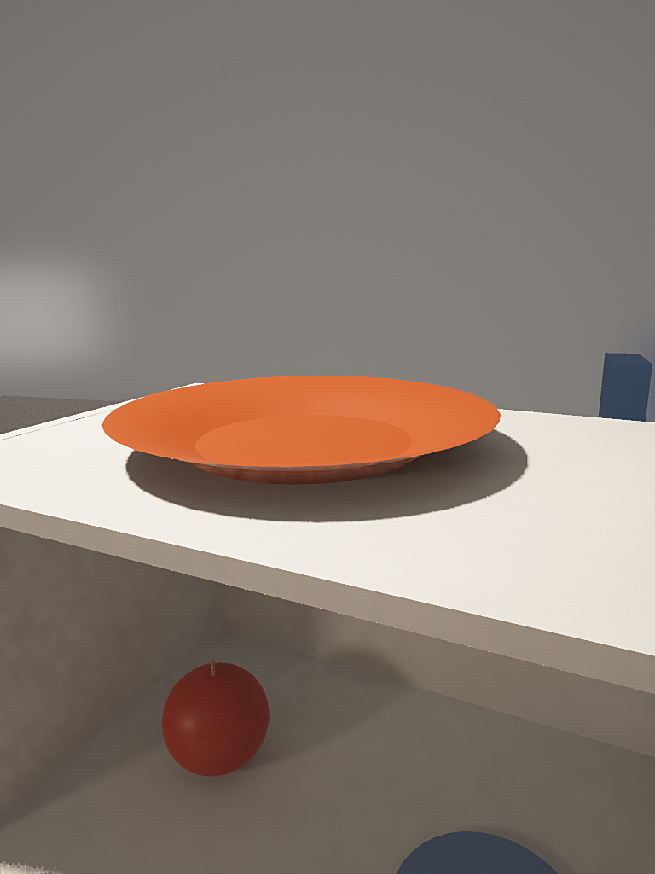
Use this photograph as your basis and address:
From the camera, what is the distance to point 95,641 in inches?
16.40

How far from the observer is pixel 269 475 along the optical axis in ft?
0.835

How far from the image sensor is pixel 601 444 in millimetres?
317

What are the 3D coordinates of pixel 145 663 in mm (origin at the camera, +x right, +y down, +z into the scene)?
(-134, 166, 464)

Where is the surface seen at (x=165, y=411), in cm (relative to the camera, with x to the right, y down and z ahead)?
(-8.6, -1.3, 33.8)

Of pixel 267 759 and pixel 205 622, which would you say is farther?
pixel 205 622

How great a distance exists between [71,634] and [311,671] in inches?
7.27

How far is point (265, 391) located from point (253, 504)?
15.4 cm

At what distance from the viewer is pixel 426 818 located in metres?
0.359

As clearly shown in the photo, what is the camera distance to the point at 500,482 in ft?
0.864

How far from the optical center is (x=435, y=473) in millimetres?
276

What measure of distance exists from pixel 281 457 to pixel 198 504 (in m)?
0.056

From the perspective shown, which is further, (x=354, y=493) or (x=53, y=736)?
(x=53, y=736)

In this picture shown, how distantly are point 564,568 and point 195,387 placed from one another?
248 millimetres

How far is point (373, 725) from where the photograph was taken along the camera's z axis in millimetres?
431

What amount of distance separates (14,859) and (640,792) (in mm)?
354

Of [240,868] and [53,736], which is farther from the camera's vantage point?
[53,736]

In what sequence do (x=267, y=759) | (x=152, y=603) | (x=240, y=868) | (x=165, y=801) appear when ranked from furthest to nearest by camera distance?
(x=152, y=603) > (x=267, y=759) > (x=165, y=801) > (x=240, y=868)

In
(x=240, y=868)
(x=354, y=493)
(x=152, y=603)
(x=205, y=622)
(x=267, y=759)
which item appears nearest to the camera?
(x=354, y=493)

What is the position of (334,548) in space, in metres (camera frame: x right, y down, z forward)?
(0.002, 0.036, 0.204)

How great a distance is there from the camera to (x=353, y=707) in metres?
0.449

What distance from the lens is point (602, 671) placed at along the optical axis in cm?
15.3

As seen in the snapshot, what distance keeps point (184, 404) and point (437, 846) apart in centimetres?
27.4
